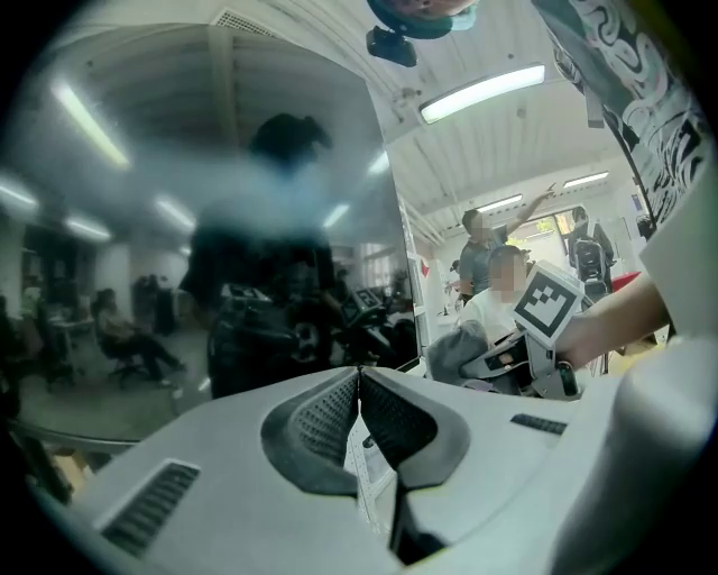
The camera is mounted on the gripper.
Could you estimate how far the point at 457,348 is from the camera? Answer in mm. 227
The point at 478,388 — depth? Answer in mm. 186
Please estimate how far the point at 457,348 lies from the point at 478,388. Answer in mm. 65
